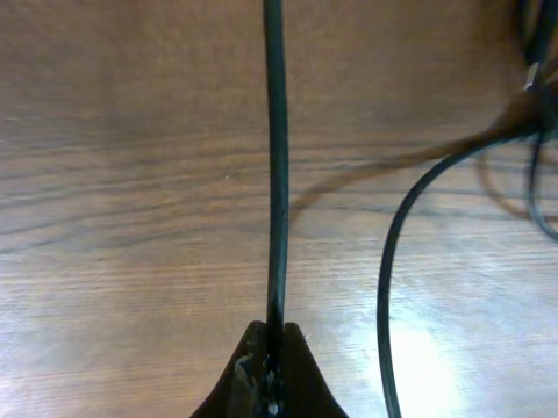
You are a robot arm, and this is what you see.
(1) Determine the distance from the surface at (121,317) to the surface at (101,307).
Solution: About 0.4 in.
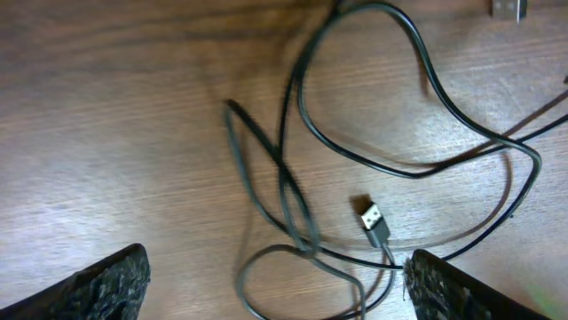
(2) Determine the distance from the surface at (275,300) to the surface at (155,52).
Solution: About 7.0 in.
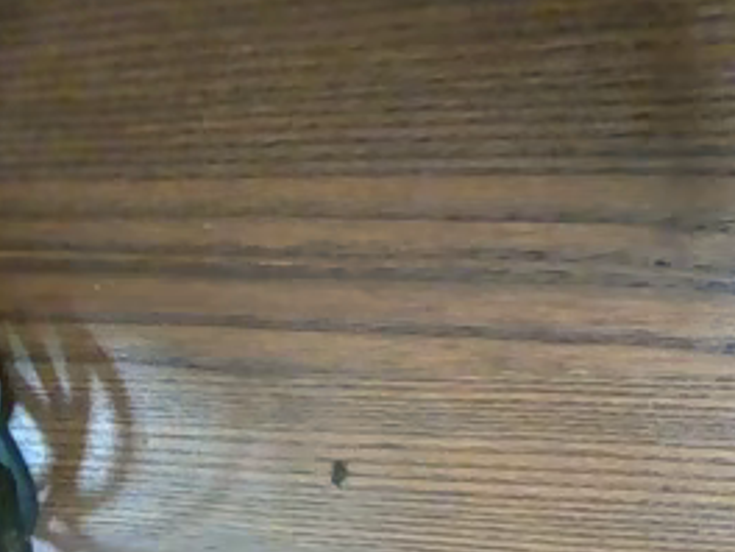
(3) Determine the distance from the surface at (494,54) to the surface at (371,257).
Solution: About 1.6 in.
